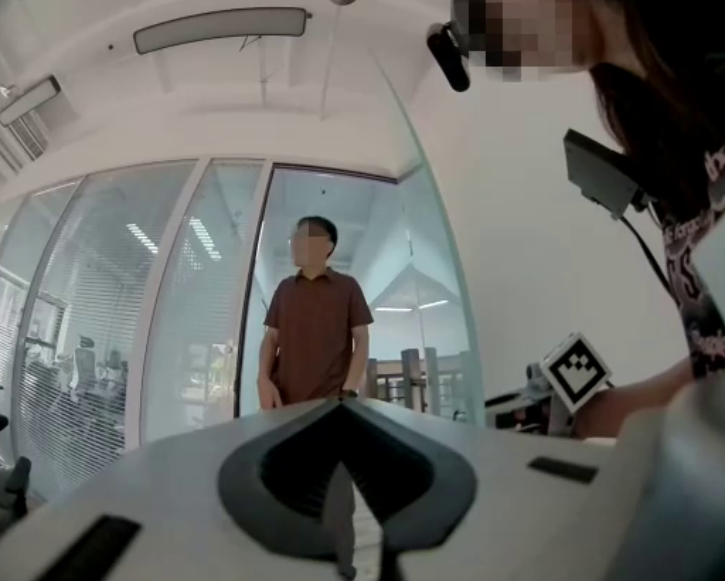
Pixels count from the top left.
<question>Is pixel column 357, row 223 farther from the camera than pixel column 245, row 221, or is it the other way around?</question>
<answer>Pixel column 357, row 223</answer>
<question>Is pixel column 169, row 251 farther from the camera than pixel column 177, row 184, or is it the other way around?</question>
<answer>Pixel column 177, row 184</answer>
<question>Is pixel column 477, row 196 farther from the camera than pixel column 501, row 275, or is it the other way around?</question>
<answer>Pixel column 477, row 196</answer>
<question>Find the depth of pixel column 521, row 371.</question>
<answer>0.802 m</answer>
